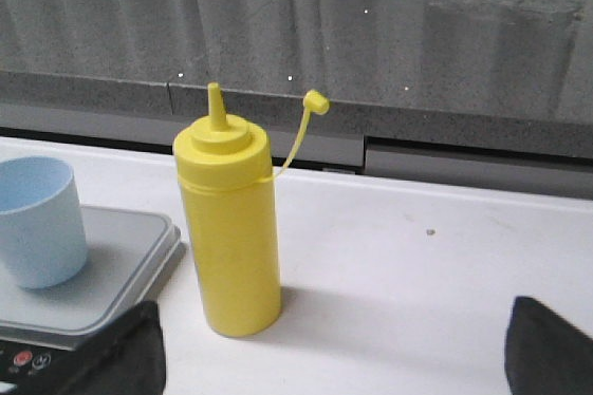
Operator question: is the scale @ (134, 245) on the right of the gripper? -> Nope.
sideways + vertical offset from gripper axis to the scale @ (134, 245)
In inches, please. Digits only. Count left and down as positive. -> +6.9, +4.9
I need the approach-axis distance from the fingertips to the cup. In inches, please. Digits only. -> 9.4
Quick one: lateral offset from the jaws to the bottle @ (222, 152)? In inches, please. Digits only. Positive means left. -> +2.9
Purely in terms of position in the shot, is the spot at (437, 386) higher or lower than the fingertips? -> Lower.
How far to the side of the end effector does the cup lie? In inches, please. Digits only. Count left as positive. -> +8.4
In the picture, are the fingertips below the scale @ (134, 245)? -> Yep.
